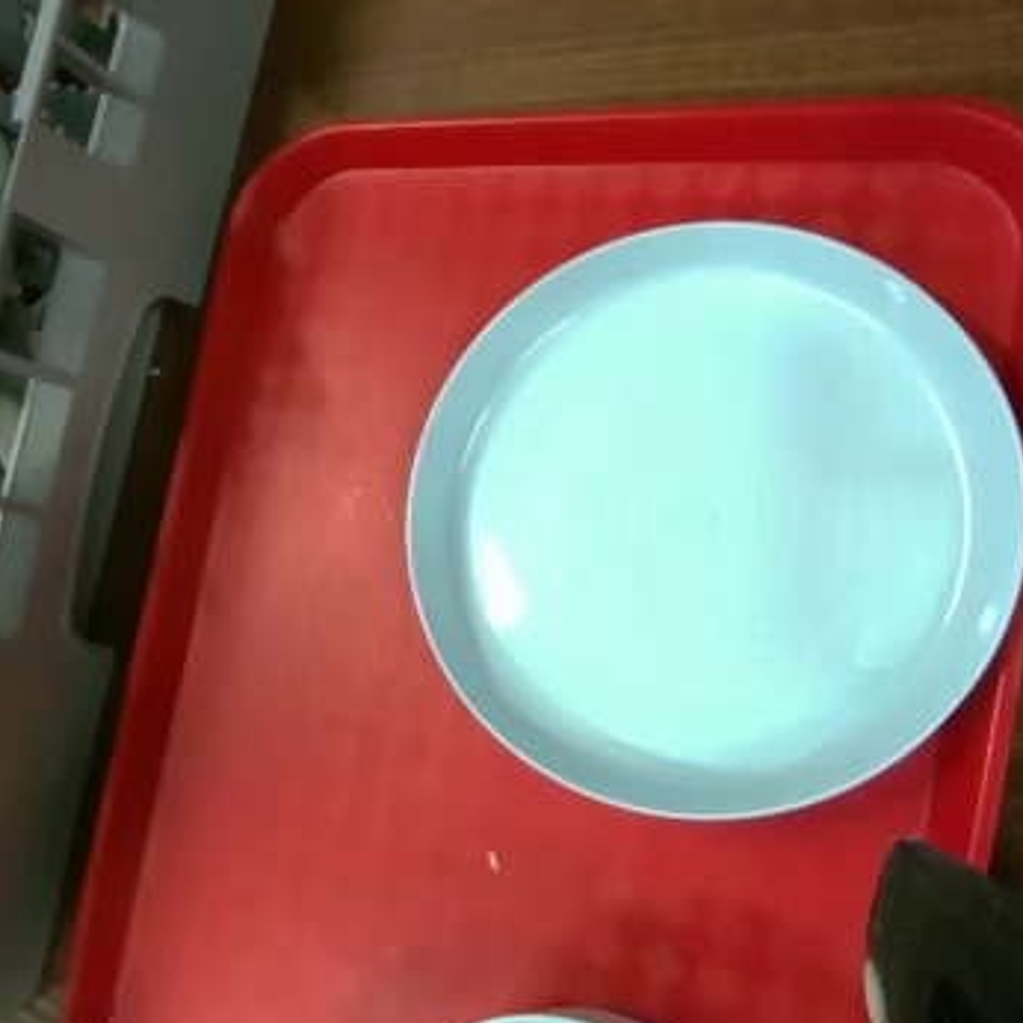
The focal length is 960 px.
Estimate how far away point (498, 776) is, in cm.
32.8
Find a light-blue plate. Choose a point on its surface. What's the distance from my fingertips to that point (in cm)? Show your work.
Where the fingertips would meet: at (409, 880), depth ≈ 9.5 cm
Light-blue plate: at (719, 501), depth ≈ 30.7 cm
Forward = object depth - fingertip depth = 30.7 - 9.5 = 21.2 cm
Right of the fingertips ≈ 9.9 cm
Down from the fingertips ≈ -4.4 cm
Total distance = √(forward² + right² + down²) = √(21.2² + 9.9² + (-4.4)²) = 23.8 cm
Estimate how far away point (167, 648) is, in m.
0.39
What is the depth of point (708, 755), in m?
0.29
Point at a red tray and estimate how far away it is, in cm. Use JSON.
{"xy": [365, 891], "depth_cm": 34.3}
